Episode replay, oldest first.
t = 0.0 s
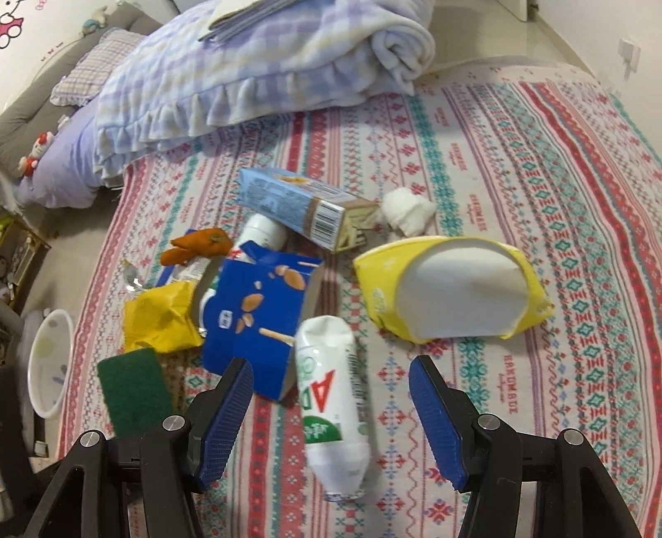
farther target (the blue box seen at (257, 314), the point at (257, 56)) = the point at (257, 56)
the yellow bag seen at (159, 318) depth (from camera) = 23.6 cm
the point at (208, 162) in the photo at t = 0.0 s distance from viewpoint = 37.5 cm
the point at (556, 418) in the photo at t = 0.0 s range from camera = 14.7 cm
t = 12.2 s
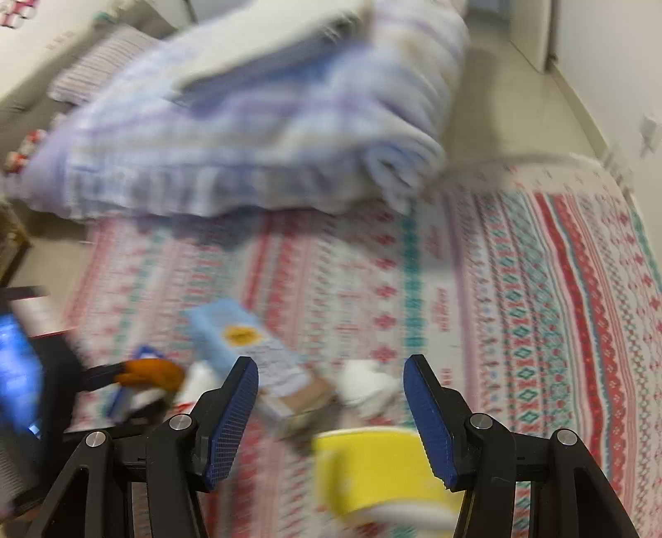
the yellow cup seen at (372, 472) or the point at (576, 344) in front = the yellow cup seen at (372, 472)
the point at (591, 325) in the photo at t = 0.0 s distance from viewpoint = 16.3 cm
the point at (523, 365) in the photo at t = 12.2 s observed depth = 20.6 cm
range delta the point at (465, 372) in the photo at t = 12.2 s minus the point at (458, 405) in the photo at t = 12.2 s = 14.6 cm
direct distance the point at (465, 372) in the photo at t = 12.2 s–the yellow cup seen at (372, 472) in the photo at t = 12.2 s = 11.0 cm
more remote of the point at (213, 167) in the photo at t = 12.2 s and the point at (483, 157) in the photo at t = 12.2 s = the point at (483, 157) in the photo at t = 12.2 s
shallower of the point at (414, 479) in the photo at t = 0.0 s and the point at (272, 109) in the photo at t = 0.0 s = the point at (414, 479) in the photo at t = 0.0 s
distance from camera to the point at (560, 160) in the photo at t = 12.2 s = 30.7 cm
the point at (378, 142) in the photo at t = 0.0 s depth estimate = 29.8 cm
